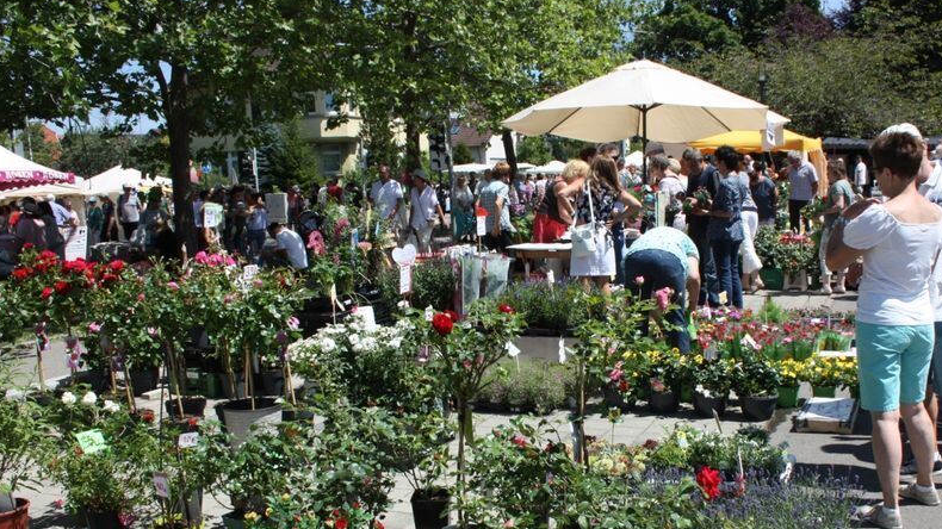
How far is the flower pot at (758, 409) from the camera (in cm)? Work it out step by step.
Edge pixels: (740, 406), (777, 406)
Real size ≈ 27.5 cm
Apparent size = 777 - 740 = 37 px
Focal length ≈ 950 px
Depth = focal length * real size / apparent size = 950 * 27.5 / 37 = 706.1 cm
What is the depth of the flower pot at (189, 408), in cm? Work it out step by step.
Edge pixels: (165, 407), (206, 405)
Real size ≈ 32.2 cm
Apparent size = sqrt((206 - 165)^2 + (407 - 405)^2) = 41 px
Depth = focal length * real size / apparent size = 950 * 32.2 / 41 = 746.1 cm
